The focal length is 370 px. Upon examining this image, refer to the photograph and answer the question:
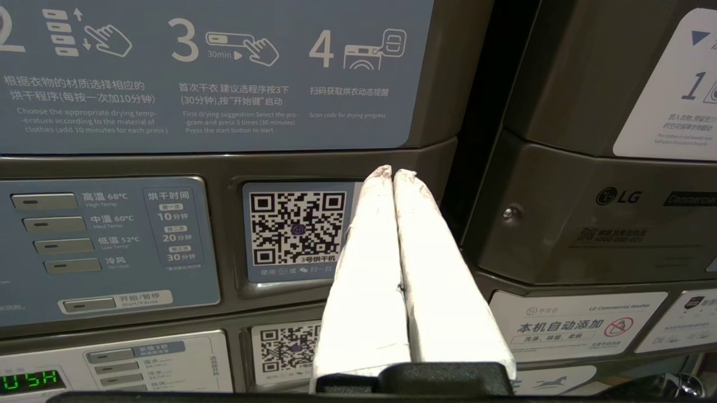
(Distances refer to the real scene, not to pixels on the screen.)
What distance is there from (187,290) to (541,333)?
0.345m

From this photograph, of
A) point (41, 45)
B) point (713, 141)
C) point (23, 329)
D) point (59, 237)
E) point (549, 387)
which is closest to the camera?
point (41, 45)

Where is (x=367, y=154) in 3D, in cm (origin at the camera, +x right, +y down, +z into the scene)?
(0.7, -3.2, 22.9)

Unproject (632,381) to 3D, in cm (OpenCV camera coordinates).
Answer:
(38.1, 24.4, 49.9)

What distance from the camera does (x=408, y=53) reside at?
7.84 inches

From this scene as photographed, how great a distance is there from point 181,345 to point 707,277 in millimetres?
502

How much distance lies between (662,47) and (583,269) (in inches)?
7.47

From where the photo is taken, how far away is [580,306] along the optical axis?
1.190ft

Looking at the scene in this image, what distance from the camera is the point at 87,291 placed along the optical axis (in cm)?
23.3

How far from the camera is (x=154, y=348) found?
11.04 inches

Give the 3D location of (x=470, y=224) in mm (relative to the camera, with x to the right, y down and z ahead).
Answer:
(107, 18, 344)

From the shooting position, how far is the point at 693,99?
0.242 m

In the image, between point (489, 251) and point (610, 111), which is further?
point (489, 251)

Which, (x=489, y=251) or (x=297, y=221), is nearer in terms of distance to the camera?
(x=297, y=221)

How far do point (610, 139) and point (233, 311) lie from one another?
11.85 inches

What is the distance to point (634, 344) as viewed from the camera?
422 millimetres

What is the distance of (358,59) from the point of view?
0.637 feet

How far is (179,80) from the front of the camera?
0.587 ft

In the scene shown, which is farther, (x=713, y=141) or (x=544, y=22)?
(x=713, y=141)

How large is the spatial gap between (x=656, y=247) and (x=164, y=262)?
0.405 meters

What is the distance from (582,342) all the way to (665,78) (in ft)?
0.965

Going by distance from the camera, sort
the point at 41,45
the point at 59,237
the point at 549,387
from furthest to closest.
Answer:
the point at 549,387 → the point at 59,237 → the point at 41,45

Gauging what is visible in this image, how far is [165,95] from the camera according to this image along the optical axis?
181 millimetres
